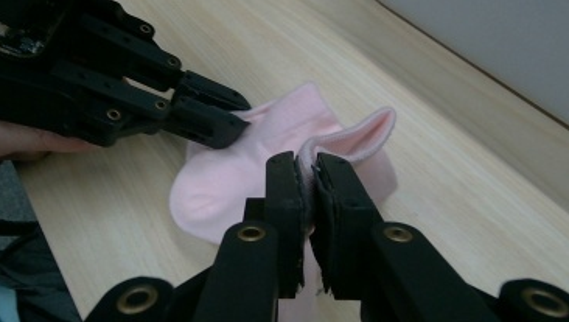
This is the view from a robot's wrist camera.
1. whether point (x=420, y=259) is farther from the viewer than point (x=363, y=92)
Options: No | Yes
No
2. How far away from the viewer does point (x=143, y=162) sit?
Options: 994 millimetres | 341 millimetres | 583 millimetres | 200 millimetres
200 millimetres
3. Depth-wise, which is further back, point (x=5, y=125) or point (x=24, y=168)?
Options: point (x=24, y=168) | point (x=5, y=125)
point (x=24, y=168)
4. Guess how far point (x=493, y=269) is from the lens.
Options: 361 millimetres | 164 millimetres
164 millimetres
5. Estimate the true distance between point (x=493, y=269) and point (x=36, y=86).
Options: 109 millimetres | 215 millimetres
215 millimetres
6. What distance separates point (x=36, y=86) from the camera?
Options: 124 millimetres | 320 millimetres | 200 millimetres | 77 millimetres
124 millimetres
